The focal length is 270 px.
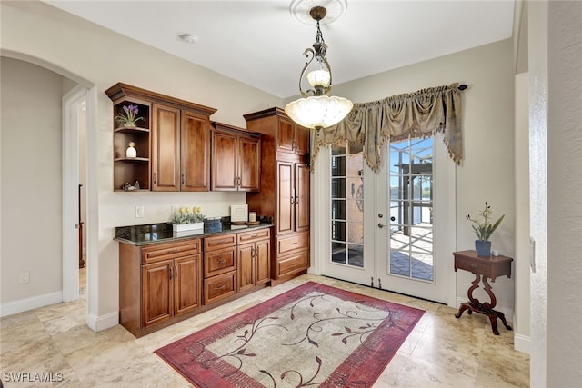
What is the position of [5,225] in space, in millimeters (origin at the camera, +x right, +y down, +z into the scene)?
(-3179, 355, 3053)

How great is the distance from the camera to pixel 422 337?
2.57 metres

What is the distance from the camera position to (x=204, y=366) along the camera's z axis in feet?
7.04

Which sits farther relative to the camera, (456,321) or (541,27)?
(456,321)

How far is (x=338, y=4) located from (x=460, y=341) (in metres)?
3.20

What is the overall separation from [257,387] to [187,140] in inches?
100

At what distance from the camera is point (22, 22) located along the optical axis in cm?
231

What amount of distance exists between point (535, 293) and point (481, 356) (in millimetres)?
1719

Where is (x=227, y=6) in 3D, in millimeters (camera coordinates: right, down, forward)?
(-571, -1692, 2473)

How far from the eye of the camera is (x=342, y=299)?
3.46 metres

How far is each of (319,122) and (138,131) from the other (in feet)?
6.22

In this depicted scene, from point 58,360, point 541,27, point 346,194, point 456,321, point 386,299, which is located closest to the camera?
point 541,27

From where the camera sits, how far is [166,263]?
2750 mm

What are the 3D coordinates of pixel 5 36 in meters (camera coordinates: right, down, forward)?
(-2.33, -1.28, 2.23)

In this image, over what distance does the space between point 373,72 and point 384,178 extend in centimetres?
149

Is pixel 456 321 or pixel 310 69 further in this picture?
pixel 310 69

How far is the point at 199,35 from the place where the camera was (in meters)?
2.93

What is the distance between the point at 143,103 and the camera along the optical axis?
2.79 meters

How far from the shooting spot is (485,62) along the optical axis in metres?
3.06

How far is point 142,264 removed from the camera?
2.57 meters

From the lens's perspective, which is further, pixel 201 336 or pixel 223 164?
pixel 223 164

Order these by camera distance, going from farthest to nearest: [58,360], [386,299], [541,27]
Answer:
[386,299] → [58,360] → [541,27]

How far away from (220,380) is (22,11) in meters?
3.40
